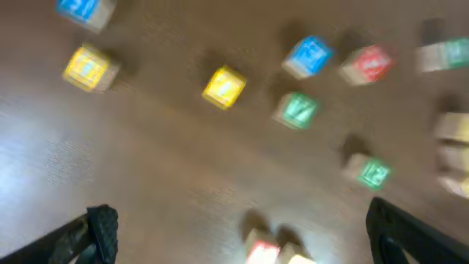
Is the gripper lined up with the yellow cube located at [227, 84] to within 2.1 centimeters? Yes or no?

yes

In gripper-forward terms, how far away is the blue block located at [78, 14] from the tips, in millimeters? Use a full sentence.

Projected onto the approach axis, the distance from the fingertips to the blue block located at [78, 14] comes to 183 millimeters.

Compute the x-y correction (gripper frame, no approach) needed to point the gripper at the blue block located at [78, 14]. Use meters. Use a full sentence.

The sideways and vertical offset from the gripper's axis to the blue block located at [78, 14] is 0.150 meters left and 0.074 meters up.

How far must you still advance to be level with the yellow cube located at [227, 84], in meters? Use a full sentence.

The yellow cube located at [227, 84] lies ahead of the gripper tips, along the gripper axis, by 0.175 meters.

